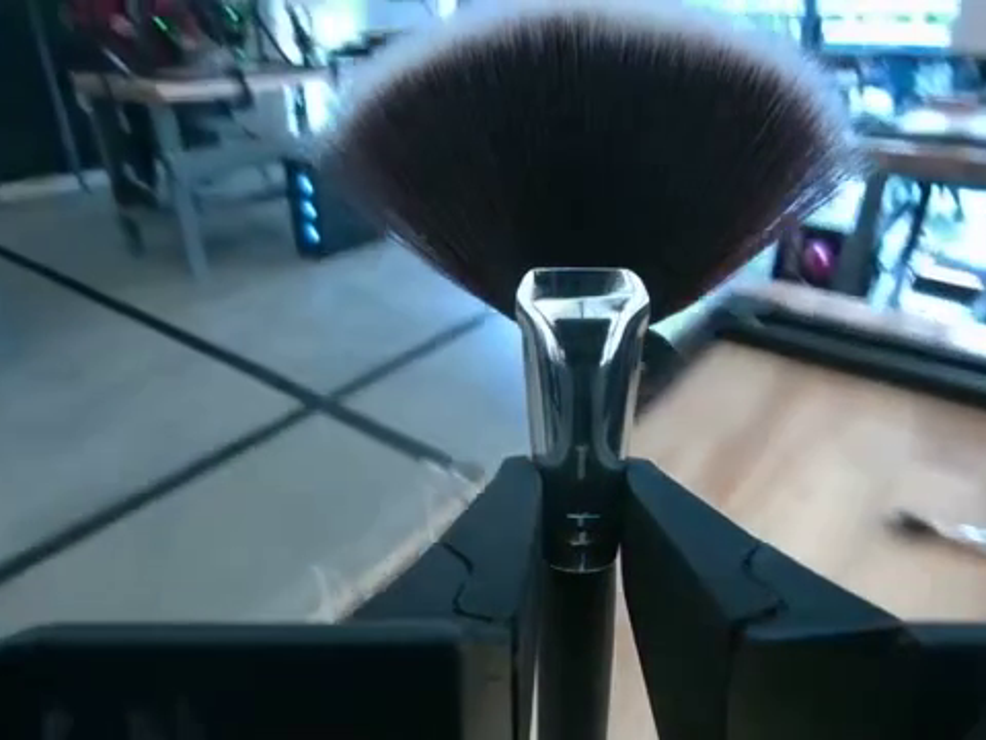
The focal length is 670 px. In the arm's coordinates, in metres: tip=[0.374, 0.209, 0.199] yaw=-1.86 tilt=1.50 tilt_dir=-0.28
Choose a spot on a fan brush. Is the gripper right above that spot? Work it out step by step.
Fan brush: at (584, 186)
Spot straight below the gripper: (583, 492)
Error right in the picture ≈ 0.001 m
Error up in the picture ≈ 0.009 m
Picture right, in the arm's axes = (cos(yaw), sin(yaw)) = (cos(-1.86), sin(-1.86)) = (-0.285, -0.958)
Picture up, in the arm's axes = (-sin(yaw), cos(yaw)) = (0.958, -0.285)
Move = error right × picture right + error up × picture up = 0.001 × (-0.285, -0.958) + 0.009 × (0.958, -0.285) = (0.008, -0.004) m
New position = tip + move = (0.374, 0.209) + (0.008, -0.004) = (0.382, 0.205) m
Length of the move = √(0.008² + (-0.004)²) = 0.009 m
Lined up (within 0.02 m)? 0.009 < 0.02, so yes
